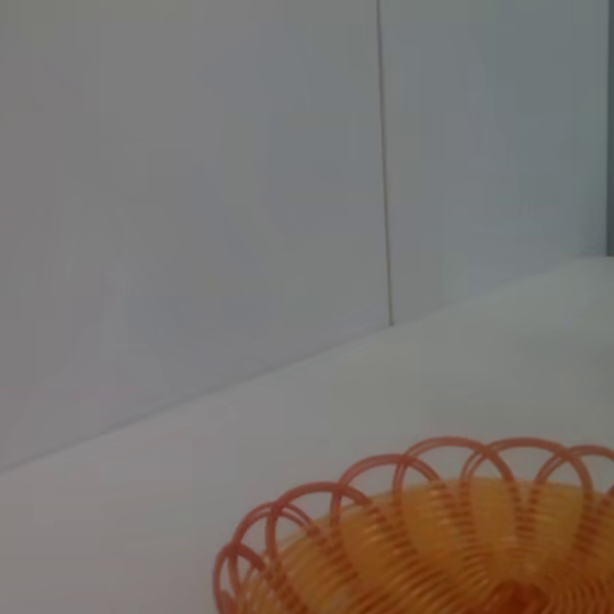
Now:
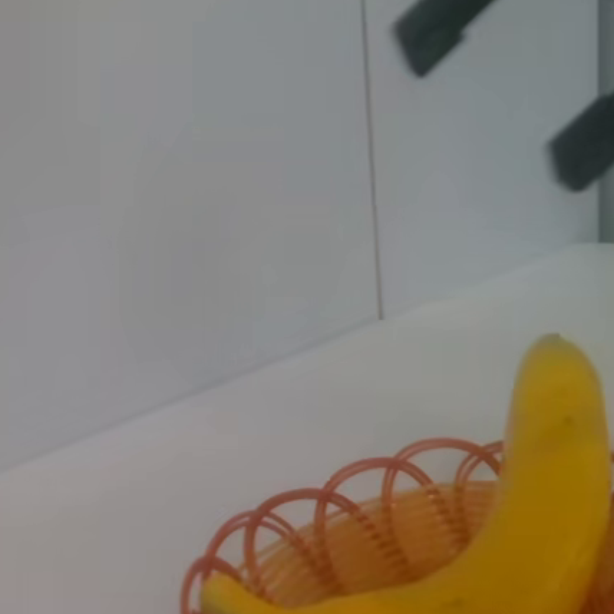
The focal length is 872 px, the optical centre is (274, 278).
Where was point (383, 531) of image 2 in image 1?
[394, 523]
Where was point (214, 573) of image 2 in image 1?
[240, 559]
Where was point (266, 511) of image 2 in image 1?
[285, 502]
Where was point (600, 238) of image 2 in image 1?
[607, 252]
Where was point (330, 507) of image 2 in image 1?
[345, 500]
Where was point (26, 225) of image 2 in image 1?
[53, 233]
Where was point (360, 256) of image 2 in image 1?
[370, 264]
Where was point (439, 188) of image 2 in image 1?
[447, 199]
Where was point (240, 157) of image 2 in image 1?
[255, 168]
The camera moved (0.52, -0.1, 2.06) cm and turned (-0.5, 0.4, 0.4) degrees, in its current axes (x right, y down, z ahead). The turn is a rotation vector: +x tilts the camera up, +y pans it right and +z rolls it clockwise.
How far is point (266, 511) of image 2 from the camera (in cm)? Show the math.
Same point in image 1: (285, 502)
Lens distortion: small
Without the rotation = (285, 502) rotated by (0.5, -0.4, -0.4) degrees = (280, 494)
Shift in y = 494 - 511 = -17 px
Pixels from centre = 494 - 278 = 216 px
Depth = (focal length * move down - pixels from centre * move ahead) / shift = (872 * (-0.1) - 216 * 2.06) / (-17) = (-87.2 - 444.96) / (-17) = -532.16 / (-17) = 31.3 cm
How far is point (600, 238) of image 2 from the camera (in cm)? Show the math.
Same point in image 1: (607, 252)
Lens distortion: small
Without the rotation = (607, 252) rotated by (0.5, -0.4, -0.4) degrees = (600, 242)
Shift in y = 242 - 238 = 4 px, too small to triangulate
Depth: about 94.2 cm
